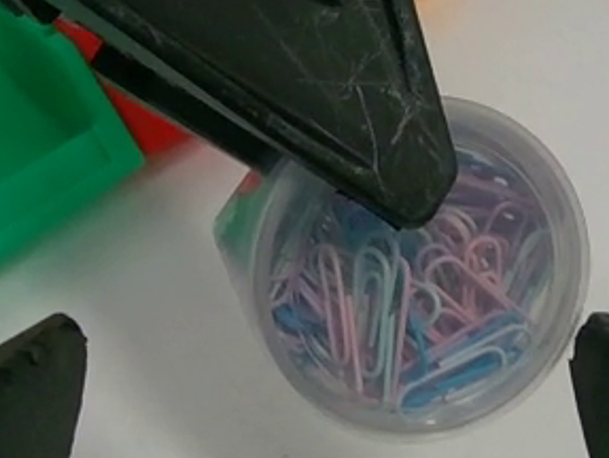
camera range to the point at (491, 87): 46.5 cm
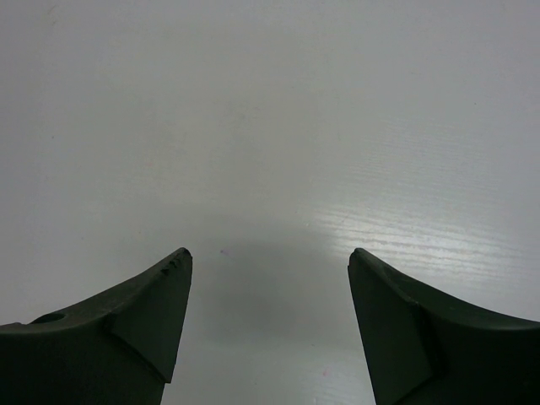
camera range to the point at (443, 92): 27.7 cm
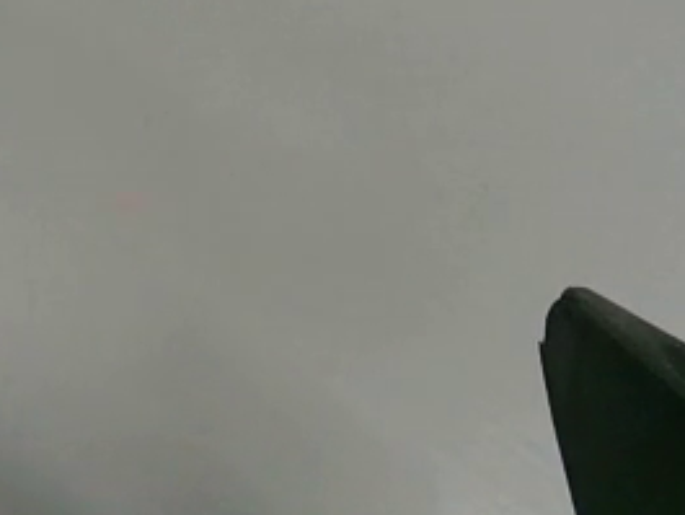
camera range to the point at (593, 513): 13.3 cm
